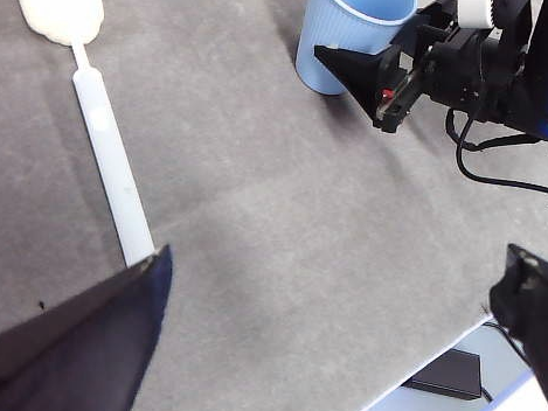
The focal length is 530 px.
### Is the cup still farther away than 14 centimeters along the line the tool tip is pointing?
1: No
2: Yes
2

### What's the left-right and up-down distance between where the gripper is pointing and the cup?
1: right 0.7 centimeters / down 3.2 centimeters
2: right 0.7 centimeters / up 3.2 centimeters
2

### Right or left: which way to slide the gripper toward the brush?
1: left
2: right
1

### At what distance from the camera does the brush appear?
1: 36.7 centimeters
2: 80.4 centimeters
1

